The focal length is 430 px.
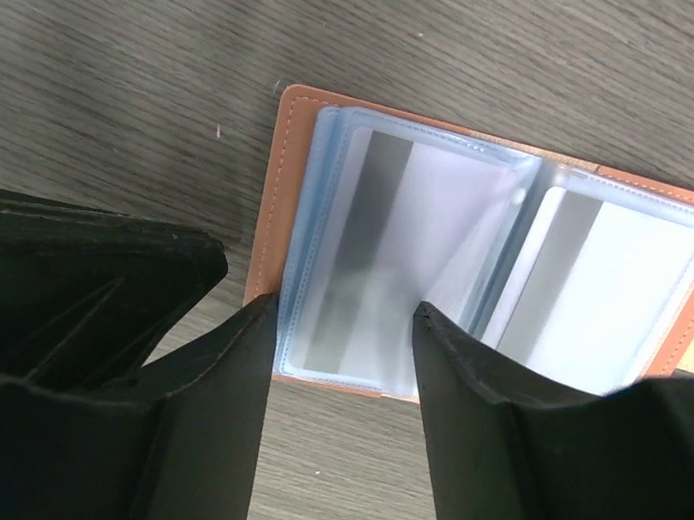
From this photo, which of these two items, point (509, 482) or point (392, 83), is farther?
point (392, 83)

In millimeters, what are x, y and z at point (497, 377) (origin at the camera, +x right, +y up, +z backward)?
(29, -22, -82)

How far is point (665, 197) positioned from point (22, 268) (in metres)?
0.179

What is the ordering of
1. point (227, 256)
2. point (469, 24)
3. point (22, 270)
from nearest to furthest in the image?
point (22, 270) < point (469, 24) < point (227, 256)

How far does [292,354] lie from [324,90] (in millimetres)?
88

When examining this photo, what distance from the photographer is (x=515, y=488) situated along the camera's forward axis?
0.062 metres

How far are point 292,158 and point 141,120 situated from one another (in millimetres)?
47

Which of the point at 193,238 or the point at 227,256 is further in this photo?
the point at 227,256

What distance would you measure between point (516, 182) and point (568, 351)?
0.066m

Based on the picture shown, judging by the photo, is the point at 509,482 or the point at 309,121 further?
the point at 309,121

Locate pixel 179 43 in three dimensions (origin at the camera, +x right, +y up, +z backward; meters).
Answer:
(-0.048, 0.062, -0.124)

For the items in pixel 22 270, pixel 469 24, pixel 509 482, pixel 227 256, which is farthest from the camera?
pixel 227 256

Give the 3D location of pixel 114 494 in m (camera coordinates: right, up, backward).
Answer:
(-0.030, -0.030, -0.055)

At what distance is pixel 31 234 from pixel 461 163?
11.0 cm

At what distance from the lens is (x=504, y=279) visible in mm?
146

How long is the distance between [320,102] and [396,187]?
3.4cm

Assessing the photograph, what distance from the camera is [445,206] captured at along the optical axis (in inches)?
5.36

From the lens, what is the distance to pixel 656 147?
139 millimetres

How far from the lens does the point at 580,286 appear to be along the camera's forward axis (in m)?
0.146

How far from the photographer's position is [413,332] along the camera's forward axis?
0.480 feet

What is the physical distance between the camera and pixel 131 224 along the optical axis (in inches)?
4.56

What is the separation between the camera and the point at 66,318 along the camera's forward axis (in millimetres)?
96

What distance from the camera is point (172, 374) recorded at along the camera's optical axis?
0.083 m
